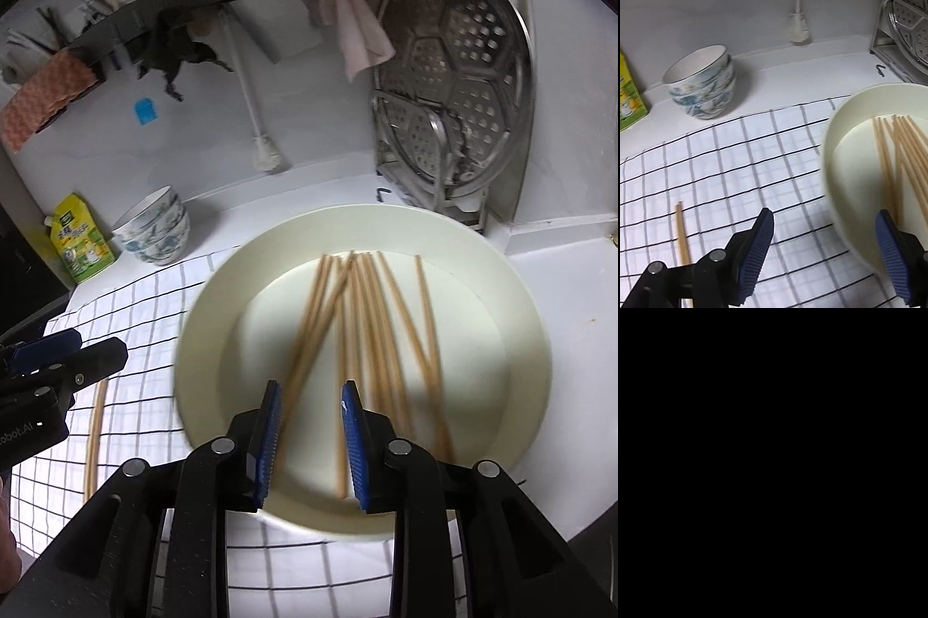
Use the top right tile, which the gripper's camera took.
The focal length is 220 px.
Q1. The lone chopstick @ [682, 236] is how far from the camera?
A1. Approximately 269 mm

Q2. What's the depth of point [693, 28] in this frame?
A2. Approximately 361 mm

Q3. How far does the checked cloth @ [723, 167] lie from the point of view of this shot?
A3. Approximately 324 mm

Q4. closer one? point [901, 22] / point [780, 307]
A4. Point [780, 307]

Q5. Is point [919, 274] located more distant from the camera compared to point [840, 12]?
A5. No

